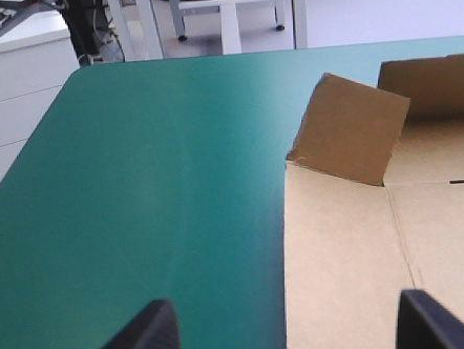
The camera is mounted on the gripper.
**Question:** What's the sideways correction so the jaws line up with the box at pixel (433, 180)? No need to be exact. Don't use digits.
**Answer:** right: one hundred forty-four millimetres

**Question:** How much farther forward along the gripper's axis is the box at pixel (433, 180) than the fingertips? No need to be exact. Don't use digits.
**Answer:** three hundred fifty-seven millimetres

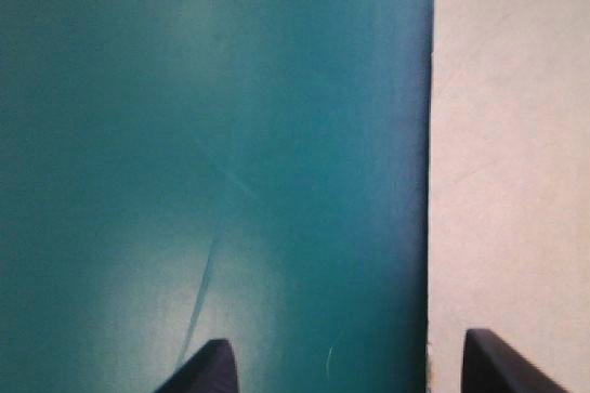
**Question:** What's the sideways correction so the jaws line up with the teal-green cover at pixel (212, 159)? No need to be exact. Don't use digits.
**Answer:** left: sixty-eight millimetres

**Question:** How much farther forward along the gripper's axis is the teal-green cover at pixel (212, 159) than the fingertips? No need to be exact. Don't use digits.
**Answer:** one hundred seventy-five millimetres

